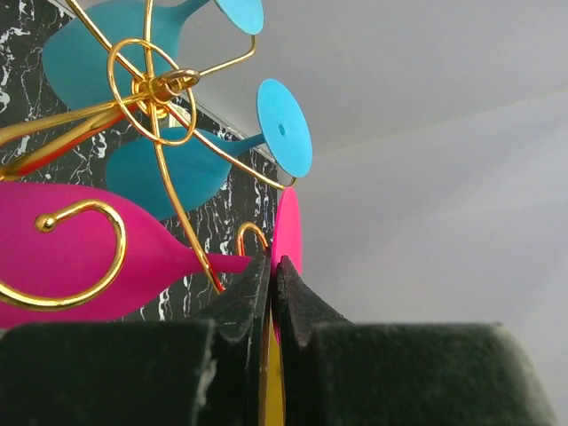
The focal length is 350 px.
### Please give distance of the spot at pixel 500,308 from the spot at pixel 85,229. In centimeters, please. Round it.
Roughly 76 cm

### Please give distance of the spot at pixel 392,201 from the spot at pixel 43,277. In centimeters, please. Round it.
Roughly 81 cm

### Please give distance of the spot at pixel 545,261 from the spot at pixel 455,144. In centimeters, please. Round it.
Roughly 32 cm

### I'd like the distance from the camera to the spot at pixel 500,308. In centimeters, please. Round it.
Roughly 68 cm

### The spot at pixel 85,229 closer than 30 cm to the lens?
Yes

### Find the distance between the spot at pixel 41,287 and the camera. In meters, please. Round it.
Roughly 0.15 m

